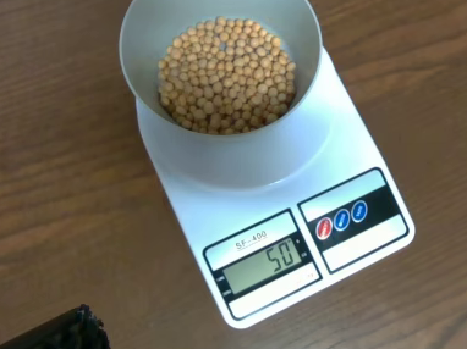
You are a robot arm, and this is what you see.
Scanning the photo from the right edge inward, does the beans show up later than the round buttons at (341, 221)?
yes

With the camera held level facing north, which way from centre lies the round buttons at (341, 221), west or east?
east

